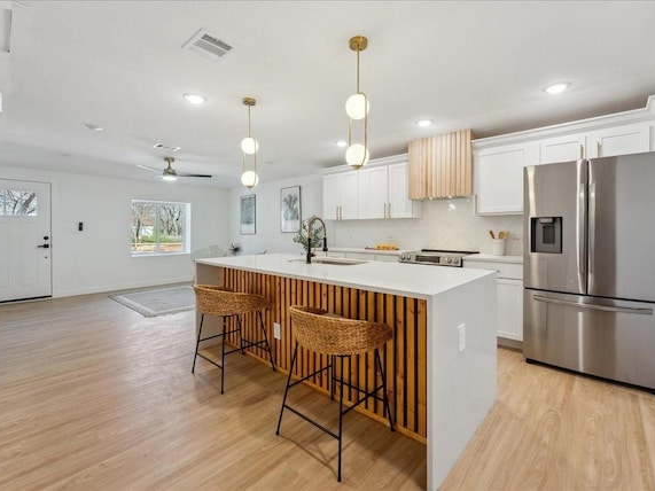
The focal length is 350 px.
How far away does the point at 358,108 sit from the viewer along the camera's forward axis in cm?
221

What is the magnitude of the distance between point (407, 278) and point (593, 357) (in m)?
1.93

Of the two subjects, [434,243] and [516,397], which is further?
[434,243]

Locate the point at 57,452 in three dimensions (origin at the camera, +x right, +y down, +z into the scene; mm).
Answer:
(-1577, 1213, 2101)

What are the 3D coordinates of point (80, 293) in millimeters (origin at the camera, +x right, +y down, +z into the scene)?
(-4638, 896, 6742)

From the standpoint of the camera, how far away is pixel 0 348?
3.79 m

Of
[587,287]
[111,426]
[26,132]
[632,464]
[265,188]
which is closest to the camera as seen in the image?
[632,464]

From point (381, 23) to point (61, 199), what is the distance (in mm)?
6757

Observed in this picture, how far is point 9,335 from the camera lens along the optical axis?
4.22 meters

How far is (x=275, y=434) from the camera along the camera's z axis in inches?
86.9

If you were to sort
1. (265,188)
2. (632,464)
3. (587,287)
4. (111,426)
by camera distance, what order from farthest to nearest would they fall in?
(265,188) → (587,287) → (111,426) → (632,464)

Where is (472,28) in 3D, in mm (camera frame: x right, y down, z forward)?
(872, -1309, 2087)

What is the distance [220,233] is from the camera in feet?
29.1

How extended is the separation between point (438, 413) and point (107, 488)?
68.7 inches

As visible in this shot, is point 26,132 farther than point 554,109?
Yes

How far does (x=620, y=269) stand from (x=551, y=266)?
475 mm

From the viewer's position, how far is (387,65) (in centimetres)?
253

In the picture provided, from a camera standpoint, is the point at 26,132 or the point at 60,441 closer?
the point at 60,441

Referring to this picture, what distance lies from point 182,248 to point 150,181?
1667 mm

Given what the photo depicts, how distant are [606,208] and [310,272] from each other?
2.43m

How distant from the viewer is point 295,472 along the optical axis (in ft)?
6.24

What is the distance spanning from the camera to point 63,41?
7.41ft

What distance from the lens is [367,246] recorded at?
18.6ft
